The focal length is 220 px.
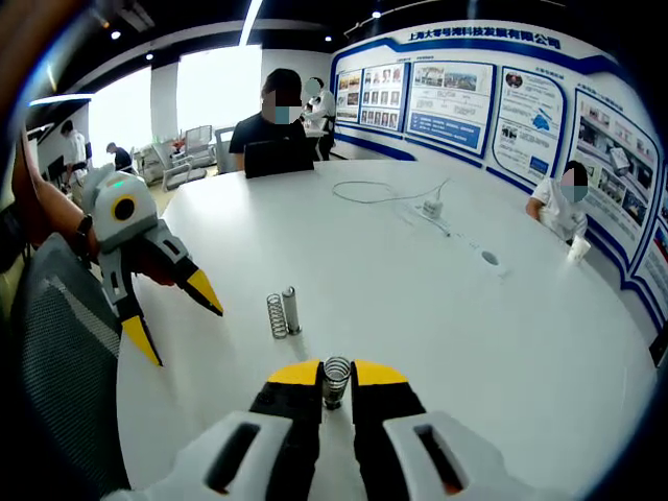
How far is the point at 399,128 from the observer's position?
2.56 metres

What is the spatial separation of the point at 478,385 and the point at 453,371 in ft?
0.11

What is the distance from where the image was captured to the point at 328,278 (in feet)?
0.92

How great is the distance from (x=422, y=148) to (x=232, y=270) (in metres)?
2.74

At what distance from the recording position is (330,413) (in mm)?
147

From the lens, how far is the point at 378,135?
2.97m

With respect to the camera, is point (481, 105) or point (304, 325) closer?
point (304, 325)

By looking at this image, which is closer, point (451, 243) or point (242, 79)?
point (451, 243)

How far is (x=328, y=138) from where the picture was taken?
2.16 meters

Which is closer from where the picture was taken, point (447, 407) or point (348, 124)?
point (447, 407)

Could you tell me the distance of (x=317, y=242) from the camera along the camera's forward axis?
1.124 feet

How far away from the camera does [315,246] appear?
13.16 inches

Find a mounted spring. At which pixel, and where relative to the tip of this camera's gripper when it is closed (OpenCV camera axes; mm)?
(334, 389), offset (-6, 21, -6)

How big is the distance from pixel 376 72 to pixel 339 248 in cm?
358.4

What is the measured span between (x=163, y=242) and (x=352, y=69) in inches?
171.86

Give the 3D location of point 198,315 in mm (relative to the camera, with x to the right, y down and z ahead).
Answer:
(-160, 67, 211)

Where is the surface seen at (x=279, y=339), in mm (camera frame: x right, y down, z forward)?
(-58, 82, 202)

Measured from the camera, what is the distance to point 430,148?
2.22m
